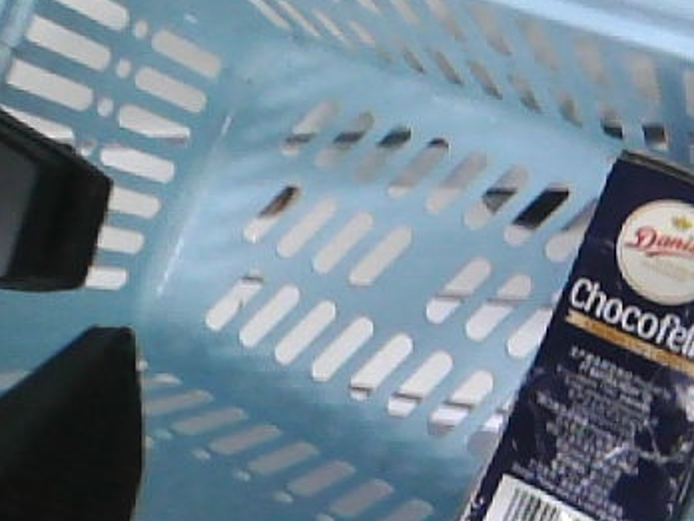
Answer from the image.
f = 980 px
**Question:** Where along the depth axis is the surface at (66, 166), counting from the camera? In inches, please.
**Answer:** Approx. 7 in.

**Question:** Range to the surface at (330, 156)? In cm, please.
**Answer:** Approx. 43 cm.

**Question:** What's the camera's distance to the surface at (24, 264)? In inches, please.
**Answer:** Approx. 7 in.

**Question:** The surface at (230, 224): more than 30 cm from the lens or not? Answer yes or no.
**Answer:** Yes.

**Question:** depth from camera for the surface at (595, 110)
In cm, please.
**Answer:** Approx. 35 cm.

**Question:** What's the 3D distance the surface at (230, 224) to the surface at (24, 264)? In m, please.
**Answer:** Approx. 0.27 m.

